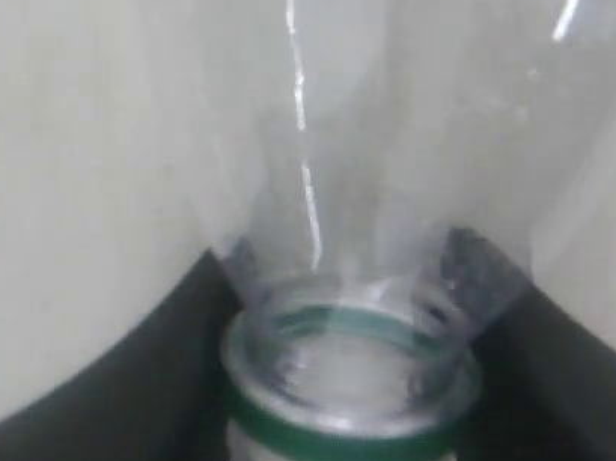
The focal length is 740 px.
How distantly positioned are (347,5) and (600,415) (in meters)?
0.077

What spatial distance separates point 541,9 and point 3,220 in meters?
0.098

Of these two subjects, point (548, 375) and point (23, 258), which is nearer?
point (548, 375)

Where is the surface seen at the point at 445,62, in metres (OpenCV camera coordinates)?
(0.024, -0.029, 0.125)

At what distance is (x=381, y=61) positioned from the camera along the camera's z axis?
12.6 cm

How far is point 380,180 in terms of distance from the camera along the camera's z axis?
13.3cm

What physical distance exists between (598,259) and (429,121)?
0.037 metres

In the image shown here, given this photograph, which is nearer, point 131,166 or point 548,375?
point 548,375

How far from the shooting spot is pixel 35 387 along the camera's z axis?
0.457ft

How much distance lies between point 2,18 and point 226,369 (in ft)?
0.220

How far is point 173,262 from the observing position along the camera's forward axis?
5.21 inches

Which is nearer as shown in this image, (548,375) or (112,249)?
(548,375)

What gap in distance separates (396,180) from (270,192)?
2.3cm

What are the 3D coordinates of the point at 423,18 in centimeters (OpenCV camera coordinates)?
(2.0, -3.6, 12.2)

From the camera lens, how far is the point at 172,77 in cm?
12.6

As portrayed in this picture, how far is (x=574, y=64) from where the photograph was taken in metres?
0.123

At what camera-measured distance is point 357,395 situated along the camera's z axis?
3.94 inches

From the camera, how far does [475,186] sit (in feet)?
0.434

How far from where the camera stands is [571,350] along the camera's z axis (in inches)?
3.55

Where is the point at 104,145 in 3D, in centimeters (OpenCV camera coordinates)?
(-3.4, -1.4, 12.5)

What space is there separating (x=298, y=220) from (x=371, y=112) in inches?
0.93
